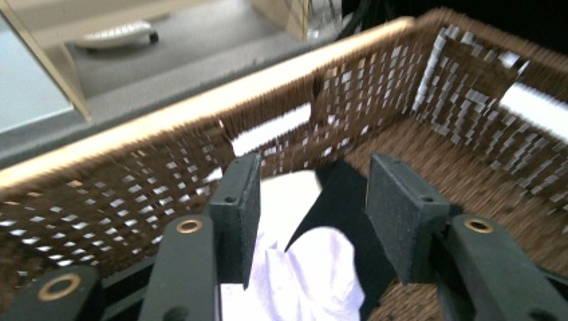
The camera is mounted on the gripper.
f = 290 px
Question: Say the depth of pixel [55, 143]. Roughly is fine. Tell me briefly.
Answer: Approximately 1199 millimeters.

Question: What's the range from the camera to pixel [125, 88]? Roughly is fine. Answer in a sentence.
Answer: That's 1430 millimeters.

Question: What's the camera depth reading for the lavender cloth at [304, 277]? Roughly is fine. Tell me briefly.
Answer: Somewhere near 209 millimeters.

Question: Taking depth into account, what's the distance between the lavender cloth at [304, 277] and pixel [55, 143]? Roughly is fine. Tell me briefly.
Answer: 1390 millimeters

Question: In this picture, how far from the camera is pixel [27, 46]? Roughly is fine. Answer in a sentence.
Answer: That's 1067 millimeters.

